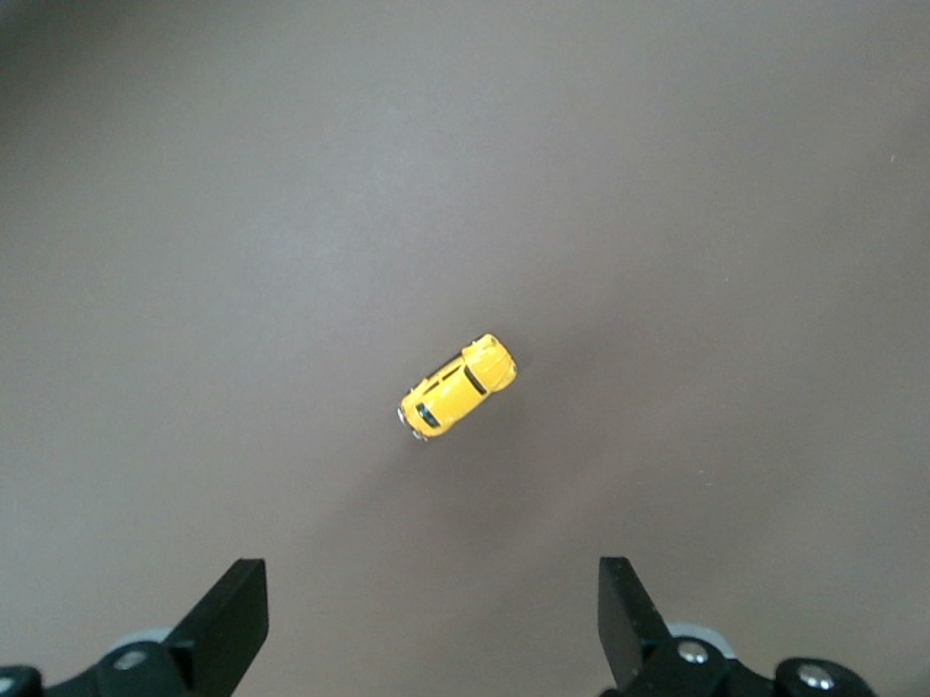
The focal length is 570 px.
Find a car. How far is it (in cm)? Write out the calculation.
Position in the image: (461, 388)
Opposite edges: (407, 424), (508, 351)
Size in the image = √((508 − 407)² + (424 − 351)²) = 125 px
True size ≈ 10.9 cm
Distance = focal length × true size ÷ size in the image = 570 × 10.9 ÷ 125 = 49.7 cm
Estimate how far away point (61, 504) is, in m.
0.49
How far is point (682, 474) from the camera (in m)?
0.54
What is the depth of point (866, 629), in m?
0.57
